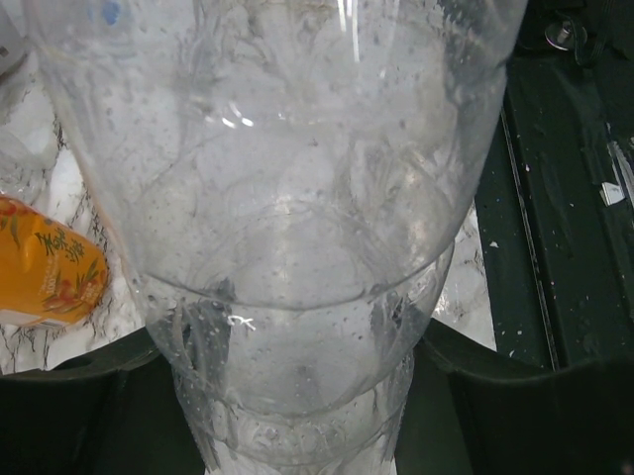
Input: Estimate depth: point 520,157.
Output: 10.7 inches.
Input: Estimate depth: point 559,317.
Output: 9.1 inches.
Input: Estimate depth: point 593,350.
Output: 8.8 inches.
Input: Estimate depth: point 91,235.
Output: 10.5 inches.
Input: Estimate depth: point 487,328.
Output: 9.0 inches.
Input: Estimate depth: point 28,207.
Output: 8.0 inches.
